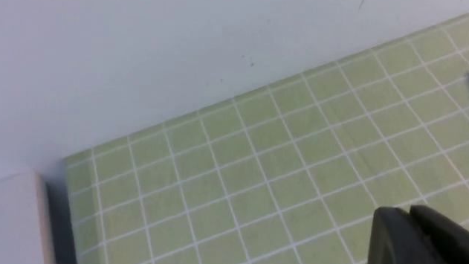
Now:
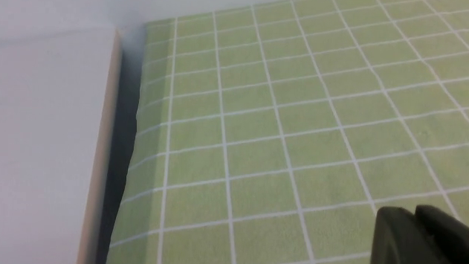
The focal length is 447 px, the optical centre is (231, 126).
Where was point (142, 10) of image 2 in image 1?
[56, 150]
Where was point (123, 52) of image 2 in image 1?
[47, 185]
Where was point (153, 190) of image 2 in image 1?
out of view
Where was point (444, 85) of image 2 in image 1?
[340, 228]
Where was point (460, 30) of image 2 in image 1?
[348, 148]
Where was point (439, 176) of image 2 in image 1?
out of view
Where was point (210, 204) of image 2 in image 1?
out of view
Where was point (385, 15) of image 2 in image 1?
[284, 130]
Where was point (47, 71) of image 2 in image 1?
out of view
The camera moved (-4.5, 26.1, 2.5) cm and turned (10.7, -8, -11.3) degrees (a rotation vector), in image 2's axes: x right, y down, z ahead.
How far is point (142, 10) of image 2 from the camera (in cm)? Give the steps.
In image 1: (56, 150)
Lens distortion: small
Without the rotation = (56, 150) rotated by (-10.7, 8, 11.3) degrees = (112, 204)
Parallax in y = 204 - 10 = 194 px
Pixels from centre = 204 - 126 = 78 px
Depth = (focal length * move down - pixels from centre * move ahead) / parallax = (447 * 26.1 - 78 * 2.5) / 194 = (11666.7 - 195) / 194 = 11471.7 / 194 = 59.1 cm
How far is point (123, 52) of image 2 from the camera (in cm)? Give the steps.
In image 1: (47, 185)
Lens distortion: small
Without the rotation = (47, 185) rotated by (-10.7, 8, 11.3) degrees = (95, 236)
Parallax in y = 236 - 52 = 184 px
Pixels from centre = 236 - 126 = 110 px
Depth = (focal length * move down - pixels from centre * move ahead) / parallax = (447 * 26.1 - 110 * 2.5) / 184 = (11666.7 - 275) / 184 = 11391.7 / 184 = 61.9 cm
